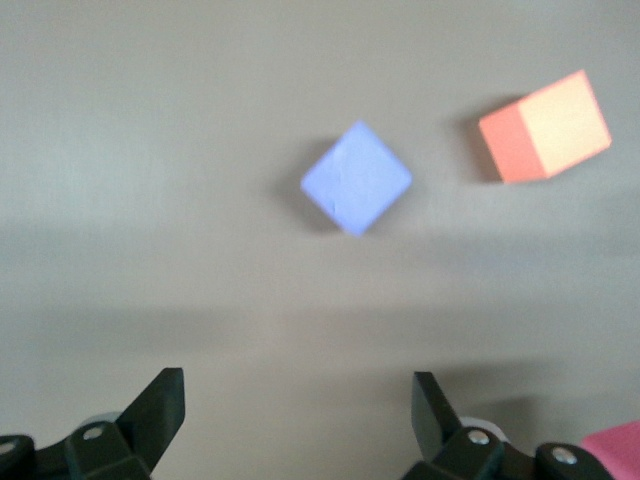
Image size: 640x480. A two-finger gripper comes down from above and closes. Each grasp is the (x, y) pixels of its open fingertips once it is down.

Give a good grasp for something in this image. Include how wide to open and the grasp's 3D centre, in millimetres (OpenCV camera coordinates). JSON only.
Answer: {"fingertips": [[314, 146], [385, 218]], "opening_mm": 81, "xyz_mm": [22, -49, 311]}

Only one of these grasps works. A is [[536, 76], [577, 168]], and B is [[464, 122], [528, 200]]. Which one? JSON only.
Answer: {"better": "A", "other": "slips"}

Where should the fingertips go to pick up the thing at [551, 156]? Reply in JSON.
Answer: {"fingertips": [[533, 186], [551, 80]]}

